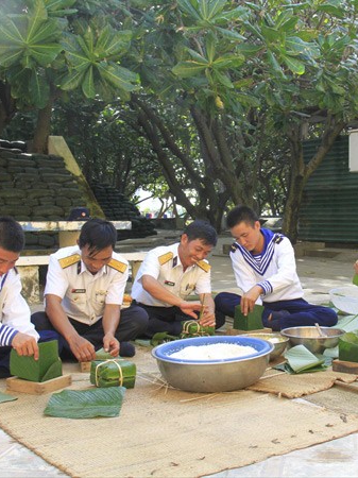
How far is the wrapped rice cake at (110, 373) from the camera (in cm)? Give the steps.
Edges: (90, 372), (136, 374)
Actual size ~ 22.5 cm
Apparent size = sqrt((136 - 90)**2 + (374 - 372)**2) = 46 px
Focal length ~ 610 px
Distance from the camera = focal length * actual size / apparent size = 610 * 22.5 / 46 = 298.4 cm
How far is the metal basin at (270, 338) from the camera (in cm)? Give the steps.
Edges: (248, 332), (280, 357)
Actual size ~ 22.9 cm
Apparent size = sqrt((280 - 248)**2 + (357 - 332)**2) = 41 px
Distance from the camera = focal length * actual size / apparent size = 610 * 22.9 / 41 = 340.7 cm
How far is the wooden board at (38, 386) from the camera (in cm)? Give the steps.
Edges: (7, 386), (71, 383)
Actual size ~ 31.5 cm
Apparent size = sqrt((71 - 7)**2 + (386 - 383)**2) = 64 px
Distance from the camera = focal length * actual size / apparent size = 610 * 31.5 / 64 = 300.2 cm
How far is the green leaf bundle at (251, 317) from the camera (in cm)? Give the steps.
Edges: (233, 318), (262, 318)
Actual size ~ 19.6 cm
Apparent size = 262 - 233 = 29 px
Distance from the camera = focal length * actual size / apparent size = 610 * 19.6 / 29 = 412.3 cm
